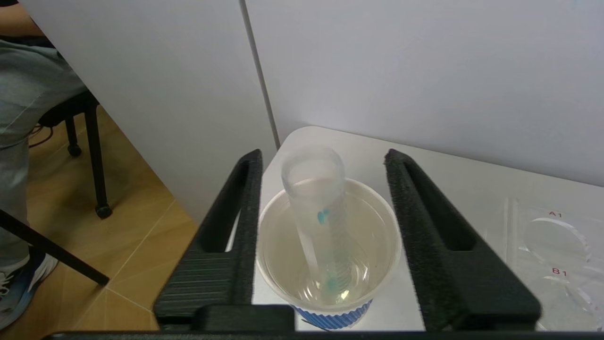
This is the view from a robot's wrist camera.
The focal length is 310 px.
Is pixel [450, 124] or is the blue paper cup at pixel [377, 235] the farther one from the camera?
Answer: It's pixel [450, 124].
Give me the depth of pixel [144, 260]. In m, please.
Answer: Depth: 1.13 m.
Depth-wise, pixel [579, 60] or pixel [77, 192]: which comes first?
Answer: Pixel [579, 60] is closer.
Estimate how far from the lens pixel [267, 37] is. In m, please.
Answer: 0.30 m.
What depth does the camera see pixel [131, 207] at? In m, please.
Answer: Maybe 1.30 m.
the camera and pixel [275, 250] more than 0.1 m apart? (Y/N)
Answer: Y
